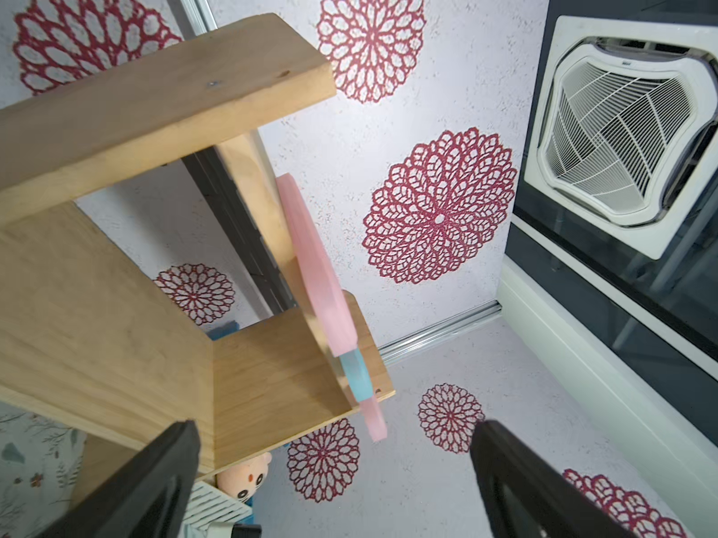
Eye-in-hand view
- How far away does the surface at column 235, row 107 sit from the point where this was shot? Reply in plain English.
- From where the picture was taken, the surface at column 235, row 107 is about 0.136 m away.
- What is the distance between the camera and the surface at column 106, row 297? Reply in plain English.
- The surface at column 106, row 297 has a depth from the camera of 0.319 m.
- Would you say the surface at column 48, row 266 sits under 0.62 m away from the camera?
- yes
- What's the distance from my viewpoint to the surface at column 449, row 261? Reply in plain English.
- The distance from the camera to the surface at column 449, row 261 comes out to 0.793 m.
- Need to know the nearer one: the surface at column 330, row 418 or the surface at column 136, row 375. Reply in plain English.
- Between the surface at column 330, row 418 and the surface at column 136, row 375, the one that comes first in depth is the surface at column 136, row 375.
